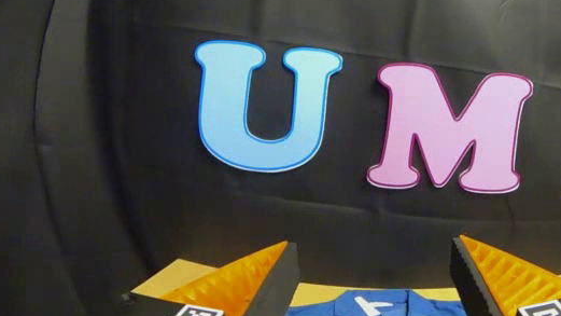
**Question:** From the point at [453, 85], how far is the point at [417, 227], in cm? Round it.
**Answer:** 38 cm

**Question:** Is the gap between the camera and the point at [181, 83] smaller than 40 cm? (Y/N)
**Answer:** N

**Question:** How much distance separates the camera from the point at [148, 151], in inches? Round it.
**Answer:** 34 in

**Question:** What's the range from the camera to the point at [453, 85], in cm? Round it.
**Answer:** 65 cm

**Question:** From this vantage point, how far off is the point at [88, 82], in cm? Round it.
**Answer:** 83 cm

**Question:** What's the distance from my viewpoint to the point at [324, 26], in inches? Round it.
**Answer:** 27 in

